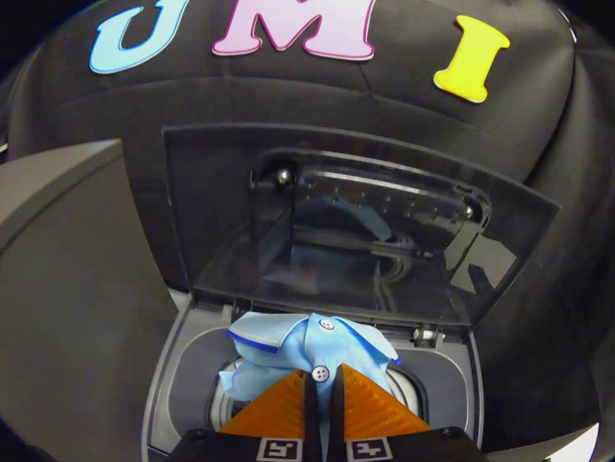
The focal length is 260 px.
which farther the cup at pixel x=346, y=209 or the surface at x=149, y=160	Not in this picture
depth of the surface at x=433, y=141 (metres)	0.546
measured depth of the surface at x=541, y=160 (metres)	0.491
the small grey top-loading washing machine at pixel x=183, y=381 camera depth (metres)	0.223
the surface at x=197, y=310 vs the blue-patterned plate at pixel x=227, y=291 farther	Not in view
